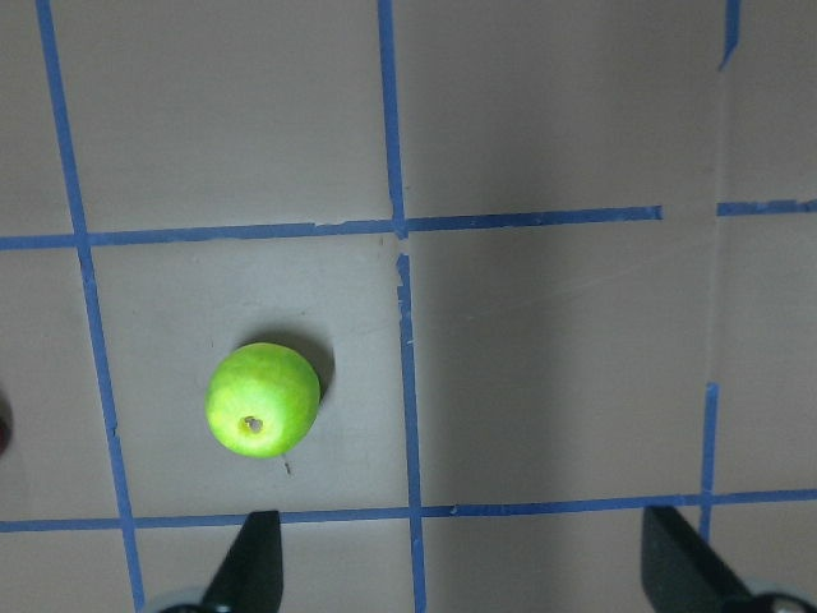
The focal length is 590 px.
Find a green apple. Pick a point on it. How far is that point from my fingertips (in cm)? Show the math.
Where the fingertips would meet: at (457, 521), depth ≈ 16.0 cm
Green apple: at (262, 401), depth ≈ 39.9 cm
Forward = object depth − fingertip depth = 39.9 − 16.0 = 23.9 cm
Right of the fingertips ≈ -11.3 cm
Down from the fingertips ≈ 0.5 cm
Distance = √(forward² + right² + down²) = √(23.9² + (-11.3)² + 0.5²) = 26.4 cm
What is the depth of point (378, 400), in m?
0.47
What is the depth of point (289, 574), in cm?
50.5
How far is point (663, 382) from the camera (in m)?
0.47
